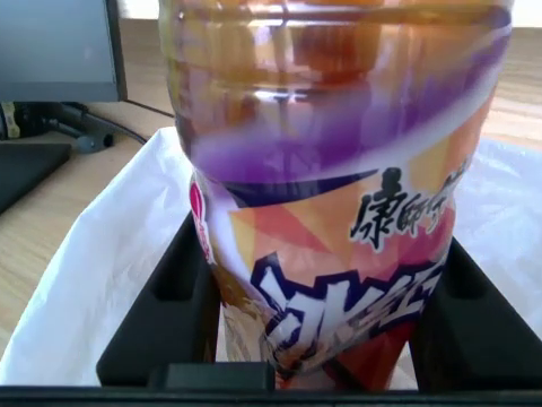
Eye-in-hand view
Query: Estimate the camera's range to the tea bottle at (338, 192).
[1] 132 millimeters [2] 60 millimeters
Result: 2
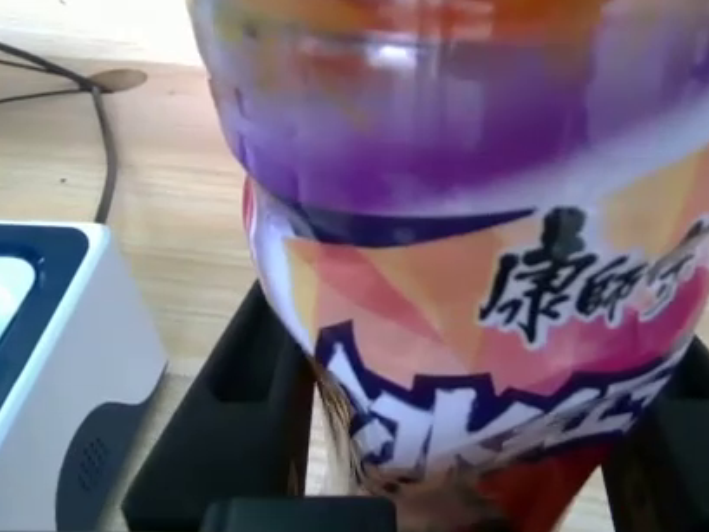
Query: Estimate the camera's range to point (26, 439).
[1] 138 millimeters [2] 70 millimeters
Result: 1
